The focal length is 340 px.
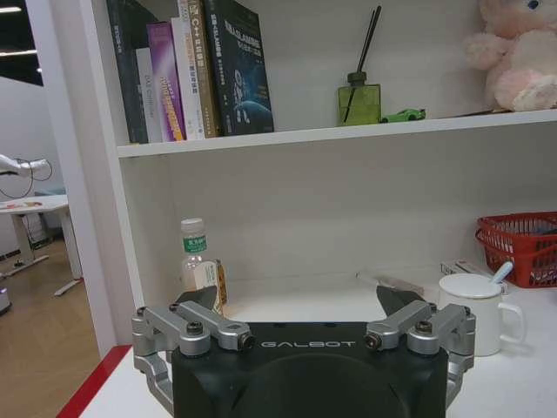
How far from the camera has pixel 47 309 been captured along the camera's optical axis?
103.09 inches

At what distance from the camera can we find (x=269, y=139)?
53.7 cm

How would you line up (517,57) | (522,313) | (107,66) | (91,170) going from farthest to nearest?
(91,170) → (517,57) → (107,66) → (522,313)

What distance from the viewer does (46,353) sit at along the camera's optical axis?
201.9 centimetres

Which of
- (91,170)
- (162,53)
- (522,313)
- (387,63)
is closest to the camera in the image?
(522,313)

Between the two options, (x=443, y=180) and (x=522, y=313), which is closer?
(x=522, y=313)

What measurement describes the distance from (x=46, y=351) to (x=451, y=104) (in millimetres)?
2438

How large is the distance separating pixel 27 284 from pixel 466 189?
375.6cm

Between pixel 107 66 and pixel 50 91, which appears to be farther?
pixel 50 91

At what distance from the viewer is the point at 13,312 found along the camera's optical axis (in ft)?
8.591

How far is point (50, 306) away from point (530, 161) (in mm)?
3148

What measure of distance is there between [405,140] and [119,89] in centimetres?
54.4

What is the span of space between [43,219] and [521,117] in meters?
5.401

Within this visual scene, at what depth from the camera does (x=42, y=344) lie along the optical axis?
2123 mm

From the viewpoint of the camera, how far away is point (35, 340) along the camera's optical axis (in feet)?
7.146

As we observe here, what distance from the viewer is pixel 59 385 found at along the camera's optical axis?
67.66 inches

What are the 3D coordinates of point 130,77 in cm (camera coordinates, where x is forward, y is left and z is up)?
(60.3, 26.3, 24.1)

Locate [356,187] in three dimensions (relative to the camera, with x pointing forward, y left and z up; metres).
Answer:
(0.812, -0.181, 0.062)

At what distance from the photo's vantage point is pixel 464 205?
2.679 feet

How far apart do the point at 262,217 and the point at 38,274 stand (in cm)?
360.5

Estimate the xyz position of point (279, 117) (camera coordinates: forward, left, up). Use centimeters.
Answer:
(78.0, 0.0, 22.0)

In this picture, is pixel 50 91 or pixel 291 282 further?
pixel 291 282

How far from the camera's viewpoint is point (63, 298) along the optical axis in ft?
9.188
